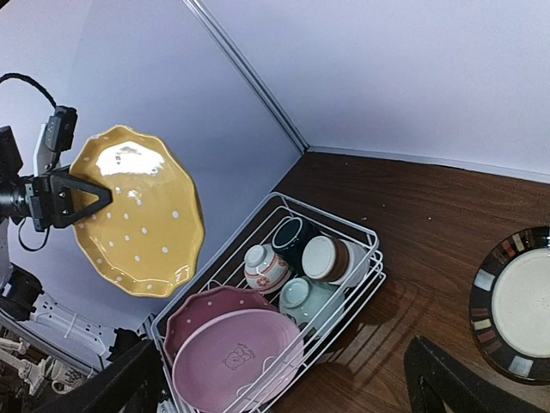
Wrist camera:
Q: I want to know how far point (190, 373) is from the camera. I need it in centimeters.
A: 33.4cm
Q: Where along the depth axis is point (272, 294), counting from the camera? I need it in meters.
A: 0.570m
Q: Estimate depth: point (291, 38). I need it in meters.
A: 0.599m
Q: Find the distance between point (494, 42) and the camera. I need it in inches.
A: 11.8in
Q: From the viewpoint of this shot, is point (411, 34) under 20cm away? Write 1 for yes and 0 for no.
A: 0
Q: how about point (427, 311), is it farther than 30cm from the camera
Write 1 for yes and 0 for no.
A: 1
